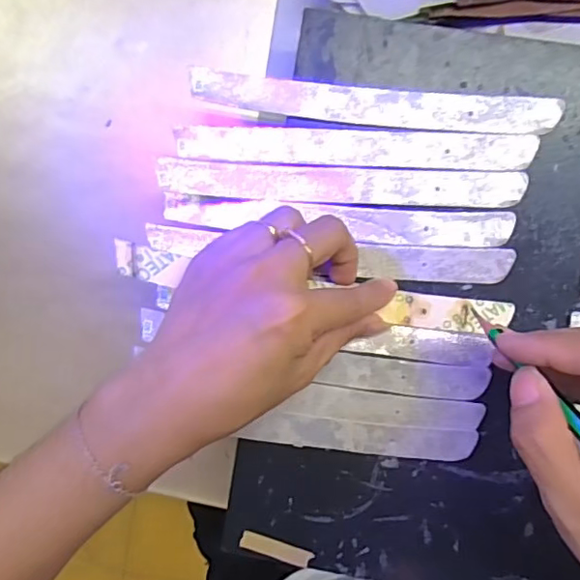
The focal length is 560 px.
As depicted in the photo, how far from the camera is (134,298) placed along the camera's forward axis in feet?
1.196

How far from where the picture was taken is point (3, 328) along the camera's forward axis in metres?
0.375

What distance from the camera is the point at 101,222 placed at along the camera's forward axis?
0.362 meters

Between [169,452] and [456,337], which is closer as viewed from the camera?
[169,452]

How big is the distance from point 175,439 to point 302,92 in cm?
18.7

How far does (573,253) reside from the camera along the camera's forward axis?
292mm

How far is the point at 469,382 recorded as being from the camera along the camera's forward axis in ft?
0.982

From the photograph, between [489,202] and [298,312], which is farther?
[489,202]

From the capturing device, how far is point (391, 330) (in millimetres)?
303

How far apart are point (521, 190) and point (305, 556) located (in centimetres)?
23.5

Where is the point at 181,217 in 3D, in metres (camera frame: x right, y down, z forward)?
(-0.062, -0.041, 0.317)

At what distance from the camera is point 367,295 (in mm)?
276

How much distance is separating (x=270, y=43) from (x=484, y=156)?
14.8 centimetres

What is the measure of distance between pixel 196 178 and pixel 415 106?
12.1 centimetres

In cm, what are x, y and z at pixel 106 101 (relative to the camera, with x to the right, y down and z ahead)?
(-11.6, -11.9, 35.5)

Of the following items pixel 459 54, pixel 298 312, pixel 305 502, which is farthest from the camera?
pixel 305 502

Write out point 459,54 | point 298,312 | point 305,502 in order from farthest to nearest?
1. point 305,502
2. point 459,54
3. point 298,312

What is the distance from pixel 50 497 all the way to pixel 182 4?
289 mm

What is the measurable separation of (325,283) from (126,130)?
6.60 inches

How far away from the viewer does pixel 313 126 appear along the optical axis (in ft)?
0.972

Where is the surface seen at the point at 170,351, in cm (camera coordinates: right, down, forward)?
(-5.3, 2.7, 24.8)

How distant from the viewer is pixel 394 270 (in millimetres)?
300
